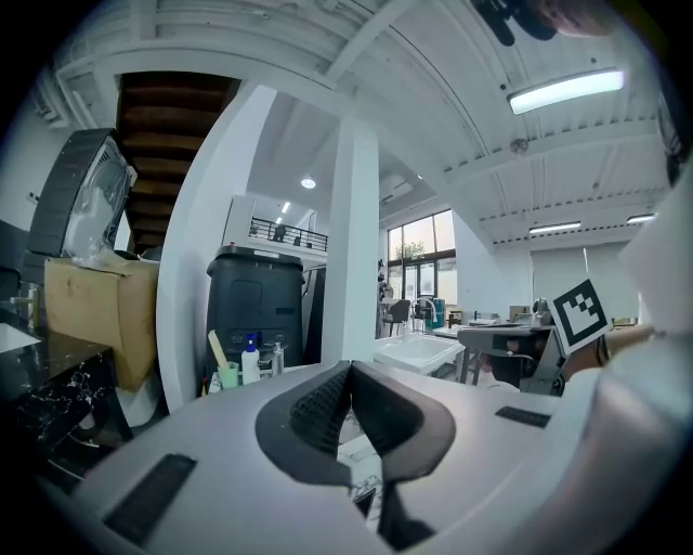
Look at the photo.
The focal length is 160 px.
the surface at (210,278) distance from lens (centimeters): 115
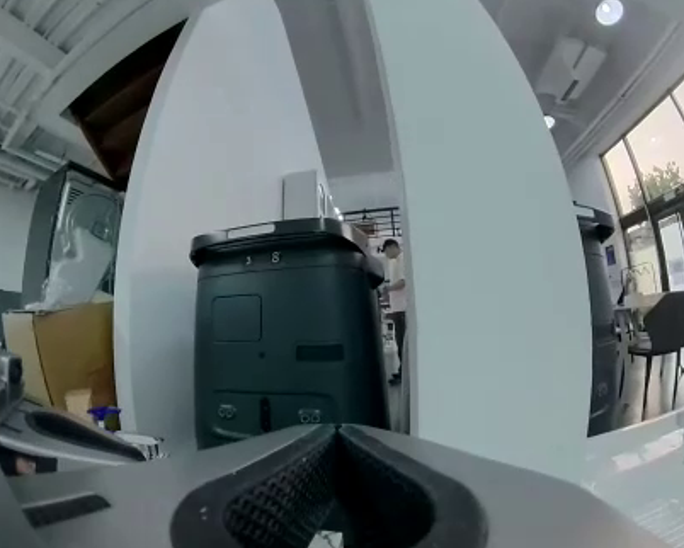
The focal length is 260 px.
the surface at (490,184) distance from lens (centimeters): 27
